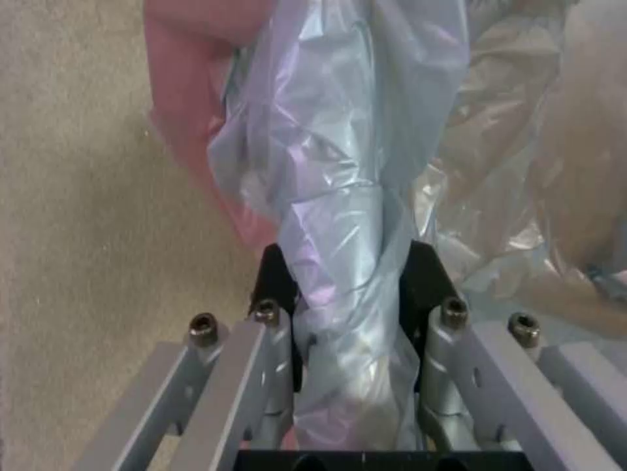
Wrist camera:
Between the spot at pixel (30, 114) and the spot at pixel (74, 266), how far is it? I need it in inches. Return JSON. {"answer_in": 4.8}
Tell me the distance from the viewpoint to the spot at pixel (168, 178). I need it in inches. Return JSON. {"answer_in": 12.9}
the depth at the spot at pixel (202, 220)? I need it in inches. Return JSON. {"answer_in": 12.9}
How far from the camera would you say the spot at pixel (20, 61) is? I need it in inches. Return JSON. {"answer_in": 12.5}
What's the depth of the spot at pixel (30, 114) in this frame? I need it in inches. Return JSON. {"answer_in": 12.4}
